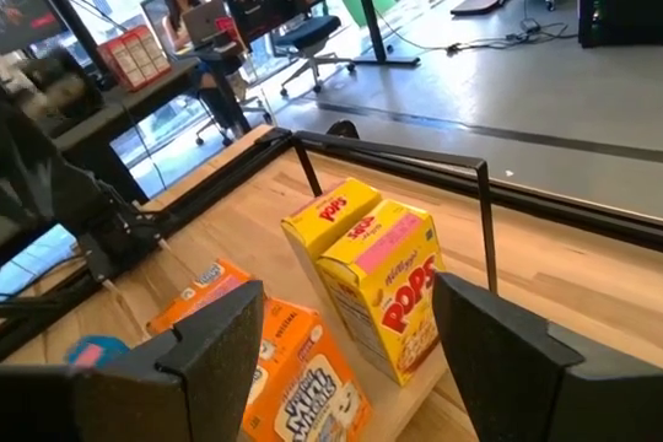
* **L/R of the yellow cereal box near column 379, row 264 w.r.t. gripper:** Right
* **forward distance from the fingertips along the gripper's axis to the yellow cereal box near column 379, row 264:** 5.0 inches
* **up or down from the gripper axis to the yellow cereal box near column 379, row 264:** Down
